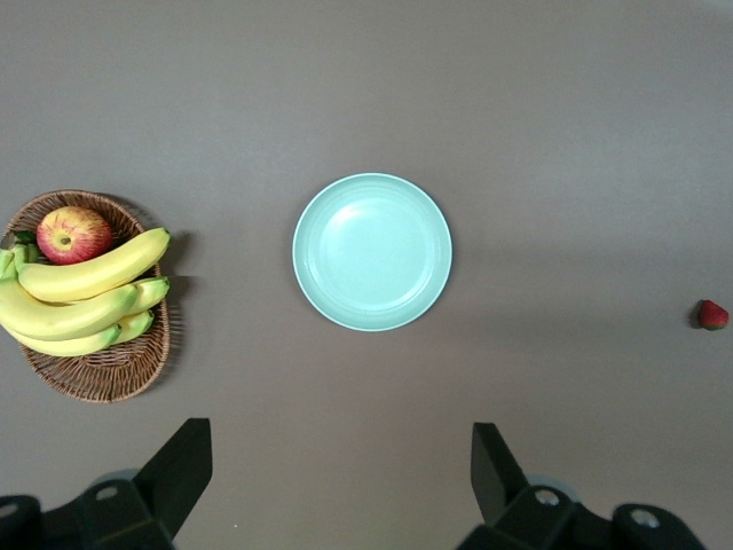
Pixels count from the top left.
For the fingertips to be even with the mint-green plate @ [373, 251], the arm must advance 416 mm.
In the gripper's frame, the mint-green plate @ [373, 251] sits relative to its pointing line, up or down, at 63 mm up.
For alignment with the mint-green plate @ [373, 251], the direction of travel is right.
